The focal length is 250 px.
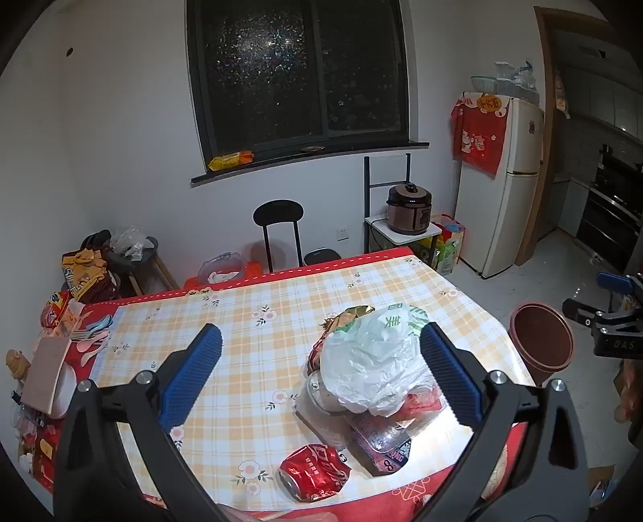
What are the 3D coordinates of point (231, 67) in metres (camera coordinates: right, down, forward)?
(-0.514, -1.078, 1.025)

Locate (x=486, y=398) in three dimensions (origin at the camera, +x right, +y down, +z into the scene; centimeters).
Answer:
(5.4, 4.6, 5.7)

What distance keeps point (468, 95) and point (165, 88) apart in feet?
6.230

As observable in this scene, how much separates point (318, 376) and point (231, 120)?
1.385m

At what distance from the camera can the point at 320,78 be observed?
4.031 feet

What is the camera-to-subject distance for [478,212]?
1.560 m

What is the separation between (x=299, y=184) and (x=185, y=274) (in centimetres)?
92.8

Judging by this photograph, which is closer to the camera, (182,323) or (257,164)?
(182,323)

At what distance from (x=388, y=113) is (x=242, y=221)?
1264 mm

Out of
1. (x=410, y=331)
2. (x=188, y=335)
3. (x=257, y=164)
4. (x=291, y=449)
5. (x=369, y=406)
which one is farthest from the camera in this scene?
(x=257, y=164)

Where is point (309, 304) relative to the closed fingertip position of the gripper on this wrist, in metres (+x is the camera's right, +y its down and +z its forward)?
(-0.033, 0.088, 0.507)

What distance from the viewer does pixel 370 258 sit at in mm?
778

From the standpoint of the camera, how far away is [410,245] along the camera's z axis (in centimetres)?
182.1

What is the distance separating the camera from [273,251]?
1607 mm

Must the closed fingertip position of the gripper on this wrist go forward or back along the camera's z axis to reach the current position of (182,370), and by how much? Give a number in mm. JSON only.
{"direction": "back", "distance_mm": 58}

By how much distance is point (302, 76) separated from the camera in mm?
1194

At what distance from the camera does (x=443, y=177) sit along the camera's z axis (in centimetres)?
176.6

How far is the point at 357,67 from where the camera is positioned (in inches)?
49.88

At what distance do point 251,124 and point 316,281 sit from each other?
1.077m

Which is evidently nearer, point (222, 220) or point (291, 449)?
point (291, 449)

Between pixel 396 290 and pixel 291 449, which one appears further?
pixel 396 290

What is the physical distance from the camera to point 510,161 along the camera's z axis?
1.142 meters

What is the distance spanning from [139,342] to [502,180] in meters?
2.000

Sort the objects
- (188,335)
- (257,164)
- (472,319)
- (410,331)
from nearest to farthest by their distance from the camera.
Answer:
1. (410,331)
2. (472,319)
3. (188,335)
4. (257,164)

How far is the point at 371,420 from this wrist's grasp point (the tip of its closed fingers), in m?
0.289

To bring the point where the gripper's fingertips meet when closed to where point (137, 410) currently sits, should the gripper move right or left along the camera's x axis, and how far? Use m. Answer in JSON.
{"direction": "left", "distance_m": 0.054}

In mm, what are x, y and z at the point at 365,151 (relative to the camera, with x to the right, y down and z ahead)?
(277, -673, 1462)
